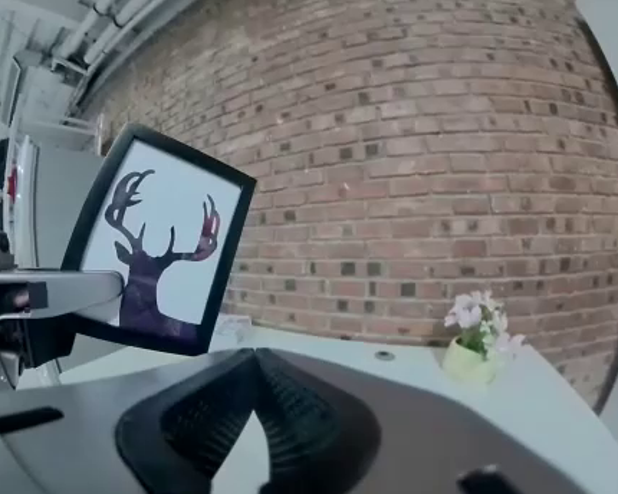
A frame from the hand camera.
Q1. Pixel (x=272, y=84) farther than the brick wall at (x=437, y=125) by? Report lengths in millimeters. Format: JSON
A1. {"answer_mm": 116}

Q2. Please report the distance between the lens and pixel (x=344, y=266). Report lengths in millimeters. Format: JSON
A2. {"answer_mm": 691}

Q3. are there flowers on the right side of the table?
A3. Yes, in a pot.

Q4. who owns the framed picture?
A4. Can't tell from the photo.

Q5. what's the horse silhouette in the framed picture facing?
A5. It's not a horse, the silhouette in the frame is a deer with antlers.

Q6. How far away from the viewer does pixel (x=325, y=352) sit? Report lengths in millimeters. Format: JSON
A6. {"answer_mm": 615}

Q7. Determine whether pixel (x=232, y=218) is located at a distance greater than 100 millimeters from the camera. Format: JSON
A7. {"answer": true}

